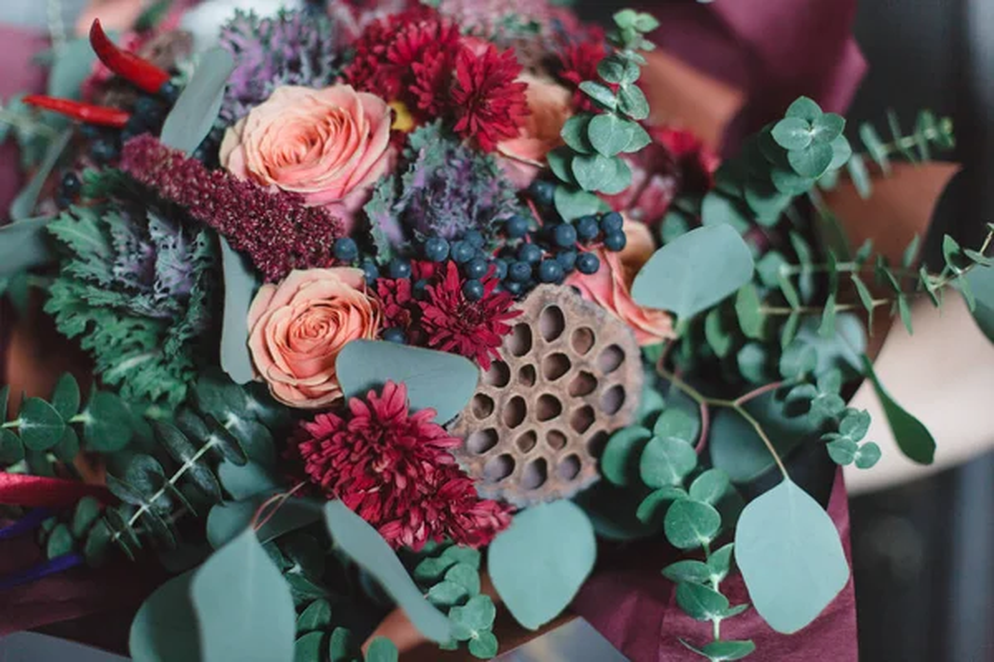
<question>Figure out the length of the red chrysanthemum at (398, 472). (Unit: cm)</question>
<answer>7.6</answer>
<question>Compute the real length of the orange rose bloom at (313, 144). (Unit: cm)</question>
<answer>6.7</answer>
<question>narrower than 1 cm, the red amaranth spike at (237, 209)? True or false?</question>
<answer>False</answer>
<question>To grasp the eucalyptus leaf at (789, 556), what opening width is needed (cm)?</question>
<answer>3.9</answer>
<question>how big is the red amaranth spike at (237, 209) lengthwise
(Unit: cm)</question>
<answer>9.0</answer>
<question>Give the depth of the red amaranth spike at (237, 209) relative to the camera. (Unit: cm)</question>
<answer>46.1</answer>
